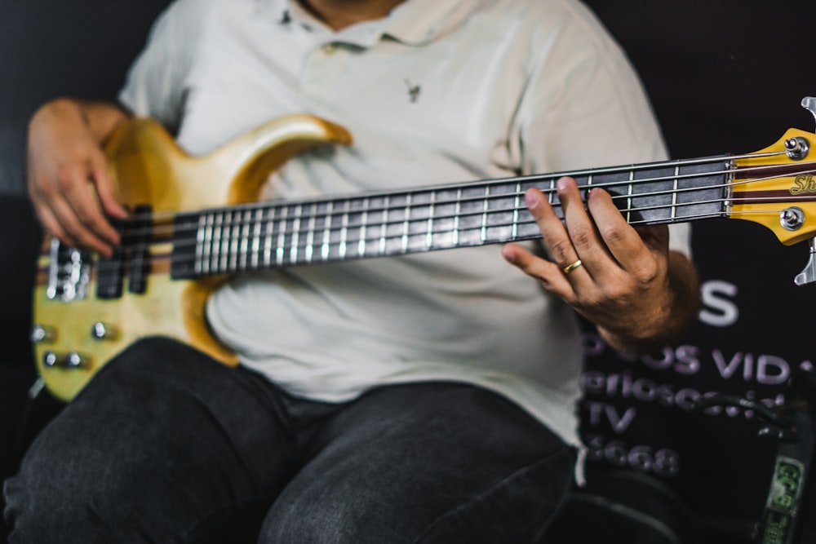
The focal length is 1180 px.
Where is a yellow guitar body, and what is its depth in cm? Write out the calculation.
Location: (166, 193)
Endpoints: (46, 384), (283, 117)
Size in the image = sqrt((283 - 46)**2 + (384 - 117)**2) = 357 px
True size ~ 49.2 cm
Depth = focal length * true size / size in the image = 1180 * 49.2 / 357 = 162.6 cm
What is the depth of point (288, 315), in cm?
155.0
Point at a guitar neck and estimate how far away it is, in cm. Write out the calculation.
Location: (428, 218)
Endpoints: (175, 246), (726, 181)
Size in the image = sqrt((726 - 175)**2 + (246 - 181)**2) = 555 px
True size ~ 64.5 cm
Depth = focal length * true size / size in the image = 1180 * 64.5 / 555 = 137.1 cm
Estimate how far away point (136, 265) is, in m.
1.631
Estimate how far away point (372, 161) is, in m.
1.534
